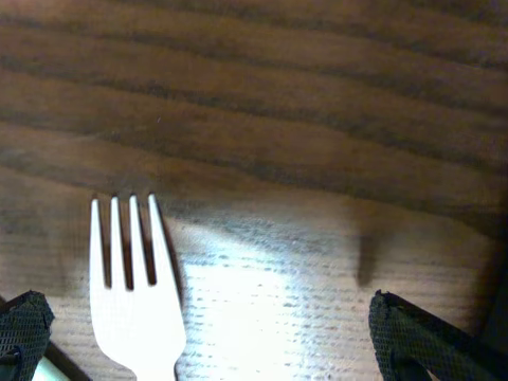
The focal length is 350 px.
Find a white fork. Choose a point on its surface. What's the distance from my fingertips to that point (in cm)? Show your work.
Where the fingertips would meet: pixel (202, 312), depth: about 9.5 cm
White fork: pixel (135, 315), depth: about 10.5 cm
Forward = object depth - fingertip depth = 10.5 - 9.5 = 1.0 cm
Right of the fingertips: about -2.0 cm
Down from the fingertips: about 0.4 cm
Total distance = sqrt(forward^2 + right^2 + down^2) = sqrt(1.0^2 + (-2.0)^2 + 0.4^2) = 2.3 cm
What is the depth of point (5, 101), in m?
0.086
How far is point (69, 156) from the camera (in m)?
0.090
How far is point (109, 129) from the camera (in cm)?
8.8
